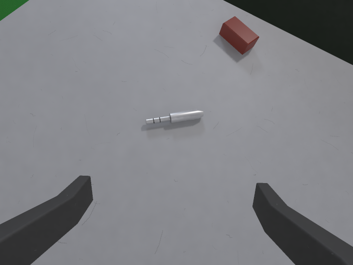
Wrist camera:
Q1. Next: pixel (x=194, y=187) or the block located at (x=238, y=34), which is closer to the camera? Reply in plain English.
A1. That's pixel (x=194, y=187).

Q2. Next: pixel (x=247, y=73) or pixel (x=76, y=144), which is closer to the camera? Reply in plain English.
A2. That's pixel (x=76, y=144).

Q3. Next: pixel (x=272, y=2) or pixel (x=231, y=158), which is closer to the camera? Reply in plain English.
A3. That's pixel (x=231, y=158).

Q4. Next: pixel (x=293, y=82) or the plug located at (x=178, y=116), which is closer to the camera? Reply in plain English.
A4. That's the plug located at (x=178, y=116).

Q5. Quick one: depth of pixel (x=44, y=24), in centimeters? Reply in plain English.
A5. Looks like 29.1 cm.

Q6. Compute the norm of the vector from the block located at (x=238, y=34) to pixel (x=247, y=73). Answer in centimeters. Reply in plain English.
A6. About 5.5 cm, straight-line.

